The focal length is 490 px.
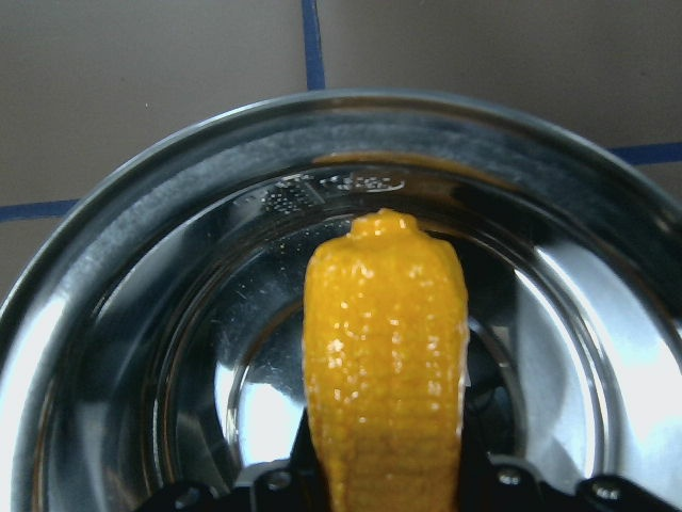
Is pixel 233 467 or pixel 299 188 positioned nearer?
pixel 299 188

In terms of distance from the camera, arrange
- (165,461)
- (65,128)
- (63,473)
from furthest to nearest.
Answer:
(65,128)
(165,461)
(63,473)

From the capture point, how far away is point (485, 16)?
0.863 ft

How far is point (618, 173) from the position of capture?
5.70 inches

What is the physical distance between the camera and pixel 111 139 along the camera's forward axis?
0.281m

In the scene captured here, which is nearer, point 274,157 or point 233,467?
point 274,157

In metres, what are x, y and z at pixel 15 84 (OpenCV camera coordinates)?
(-0.195, -0.099, 0.287)

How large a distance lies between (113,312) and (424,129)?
125 millimetres

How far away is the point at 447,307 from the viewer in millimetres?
120

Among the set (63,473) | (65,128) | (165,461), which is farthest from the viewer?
(65,128)

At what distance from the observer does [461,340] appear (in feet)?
0.400

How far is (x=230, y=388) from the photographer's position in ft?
0.746

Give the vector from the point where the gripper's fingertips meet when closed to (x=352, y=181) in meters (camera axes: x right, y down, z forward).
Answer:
(-0.009, -0.085, 0.014)

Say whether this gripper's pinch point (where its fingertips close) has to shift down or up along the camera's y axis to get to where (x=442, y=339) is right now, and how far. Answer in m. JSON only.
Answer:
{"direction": "up", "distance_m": 0.039}

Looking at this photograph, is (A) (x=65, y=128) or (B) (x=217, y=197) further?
(A) (x=65, y=128)

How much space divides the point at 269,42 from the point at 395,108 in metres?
0.156

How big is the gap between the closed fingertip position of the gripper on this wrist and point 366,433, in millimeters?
43

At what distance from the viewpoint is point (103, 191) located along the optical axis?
0.151 meters

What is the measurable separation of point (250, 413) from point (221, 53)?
19.4 cm

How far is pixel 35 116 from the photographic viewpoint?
0.285 m

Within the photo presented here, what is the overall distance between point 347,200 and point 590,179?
3.17 inches

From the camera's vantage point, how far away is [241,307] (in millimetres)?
226

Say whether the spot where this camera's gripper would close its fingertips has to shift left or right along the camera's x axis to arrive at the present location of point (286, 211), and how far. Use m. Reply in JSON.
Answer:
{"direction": "left", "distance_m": 0.034}

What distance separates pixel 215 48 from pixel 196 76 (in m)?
0.019

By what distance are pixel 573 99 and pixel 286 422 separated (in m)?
0.218

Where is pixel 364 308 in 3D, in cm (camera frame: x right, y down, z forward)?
(0.4, 1.4, 12.0)

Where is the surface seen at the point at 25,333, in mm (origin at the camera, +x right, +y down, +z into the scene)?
(-103, 26, 157)
